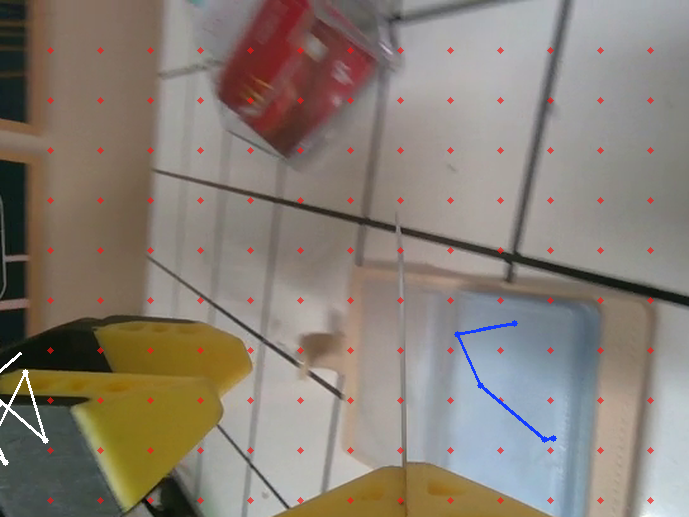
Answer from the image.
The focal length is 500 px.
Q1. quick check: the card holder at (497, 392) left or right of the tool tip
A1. right

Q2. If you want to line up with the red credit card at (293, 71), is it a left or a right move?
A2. left

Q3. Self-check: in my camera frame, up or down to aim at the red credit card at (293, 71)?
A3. up

